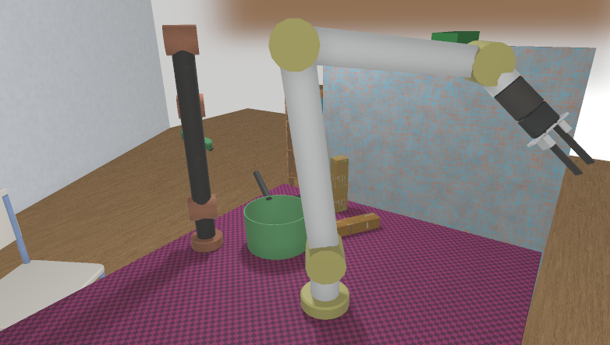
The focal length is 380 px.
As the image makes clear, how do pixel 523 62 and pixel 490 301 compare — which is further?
pixel 523 62

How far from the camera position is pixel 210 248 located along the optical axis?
1.137 m

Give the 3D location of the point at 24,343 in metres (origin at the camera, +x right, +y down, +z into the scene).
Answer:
(-0.599, 0.365, 0.826)

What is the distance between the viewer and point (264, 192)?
4.125 ft

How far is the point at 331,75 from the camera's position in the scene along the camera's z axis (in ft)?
5.618

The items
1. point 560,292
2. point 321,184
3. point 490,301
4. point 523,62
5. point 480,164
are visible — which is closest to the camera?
point 321,184

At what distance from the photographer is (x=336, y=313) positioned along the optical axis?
0.867 meters

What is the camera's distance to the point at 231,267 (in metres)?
1.069

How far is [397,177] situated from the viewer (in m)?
1.677

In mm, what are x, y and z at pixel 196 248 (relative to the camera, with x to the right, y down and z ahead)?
(-322, 224, 1139)

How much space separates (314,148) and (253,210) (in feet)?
1.723

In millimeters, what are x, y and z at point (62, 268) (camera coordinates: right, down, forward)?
(-1159, 458, 1846)

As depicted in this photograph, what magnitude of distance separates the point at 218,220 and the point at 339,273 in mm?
621

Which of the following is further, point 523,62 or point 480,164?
point 480,164

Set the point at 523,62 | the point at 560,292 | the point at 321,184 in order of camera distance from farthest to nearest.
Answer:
1. the point at 560,292
2. the point at 523,62
3. the point at 321,184

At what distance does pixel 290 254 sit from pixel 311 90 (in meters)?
0.553

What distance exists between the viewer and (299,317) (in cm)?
88.1

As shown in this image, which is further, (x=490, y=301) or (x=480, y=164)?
(x=480, y=164)

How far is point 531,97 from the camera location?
2.578ft

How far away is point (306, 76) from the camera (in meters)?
0.700

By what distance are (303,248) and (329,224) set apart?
339 mm

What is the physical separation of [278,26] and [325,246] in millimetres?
450

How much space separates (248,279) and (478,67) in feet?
2.460
